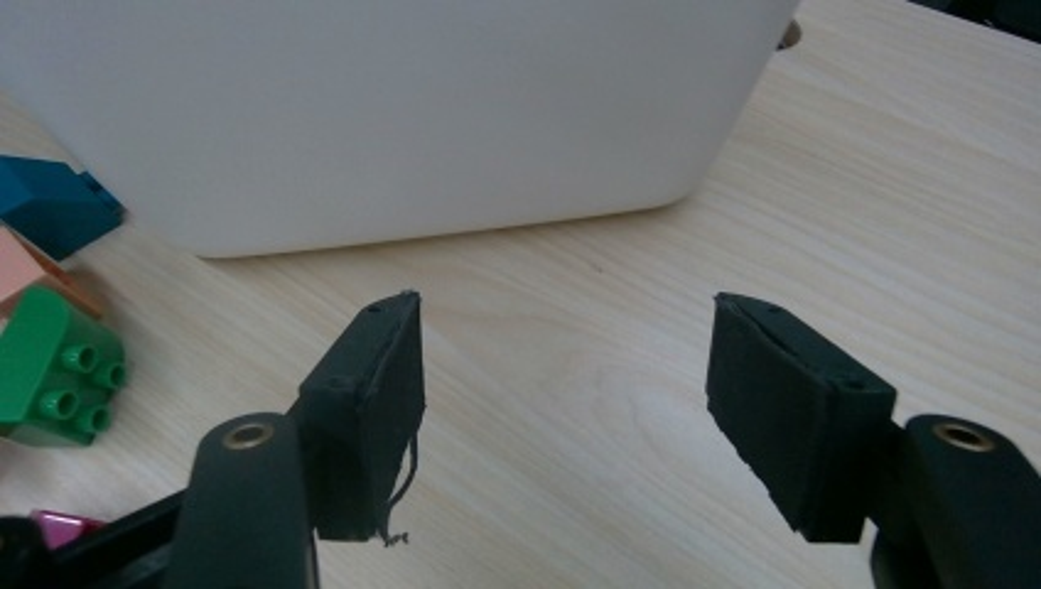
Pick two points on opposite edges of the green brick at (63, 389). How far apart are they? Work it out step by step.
Actual size ≈ 4.9 cm
Edge pixels: (63, 298), (63, 445)
Size in pixels = 445 - 298 = 147 px
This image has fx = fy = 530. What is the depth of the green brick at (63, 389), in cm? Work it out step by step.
Distance from the camera = focal length * actual size / size in pixels = 530 * 4.9 / 147 = 17.7 cm
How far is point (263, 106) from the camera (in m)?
0.157
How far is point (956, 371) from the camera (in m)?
0.214
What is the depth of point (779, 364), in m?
0.078
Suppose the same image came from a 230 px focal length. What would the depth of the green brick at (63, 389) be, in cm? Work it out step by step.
Distance from the camera = focal length * actual size / size in pixels = 230 * 4.9 / 147 = 7.7 cm
